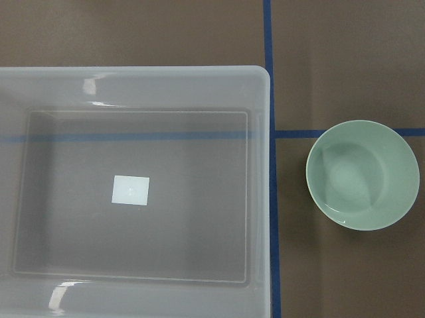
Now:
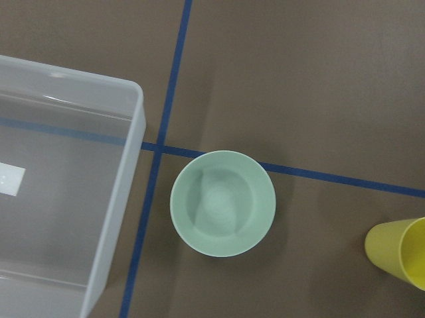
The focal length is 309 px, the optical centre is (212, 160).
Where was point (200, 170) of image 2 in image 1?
[320, 148]
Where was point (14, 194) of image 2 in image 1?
[145, 203]
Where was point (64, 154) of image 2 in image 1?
[182, 157]
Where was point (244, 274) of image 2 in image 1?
[389, 247]
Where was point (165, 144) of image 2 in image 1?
[275, 129]
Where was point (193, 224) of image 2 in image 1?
[325, 203]
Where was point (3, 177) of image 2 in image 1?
[131, 189]
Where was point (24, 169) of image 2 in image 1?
[148, 178]
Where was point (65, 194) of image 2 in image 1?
[192, 195]
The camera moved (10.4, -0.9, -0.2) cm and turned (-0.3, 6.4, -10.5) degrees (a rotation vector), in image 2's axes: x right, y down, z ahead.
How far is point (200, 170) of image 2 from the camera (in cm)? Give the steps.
Same point in image 1: (320, 148)
Lens distortion: small
With the camera's turn undone = (320, 148) rotated by (0.3, -6.4, 10.5) degrees = (283, 163)
Shift in x = 283 - 200 = 83 px
Pixels from centre = 283 - 212 = 71 px
Depth = (focal length * move right - pixels from centre * move ahead) / shift = (309 * 10.4 - 71 * (-0.2)) / 83 = (3213.6 - (-14.2)) / 83 = 3227.8 / 83 = 38.9 cm
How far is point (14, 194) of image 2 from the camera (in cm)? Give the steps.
Same point in image 1: (145, 203)
Lens distortion: small
With the camera's turn undone = (145, 203) rotated by (0.3, -6.4, 10.5) degrees = (101, 186)
Shift in x = 101 - 14 = 87 px
Pixels from centre = 101 - 212 = -111 px
Depth = (focal length * move right - pixels from centre * move ahead) / shift = (309 * 10.4 - (-111) * (-0.2)) / 87 = (3213.6 - 22.2) / 87 = 3191.4 / 87 = 36.7 cm
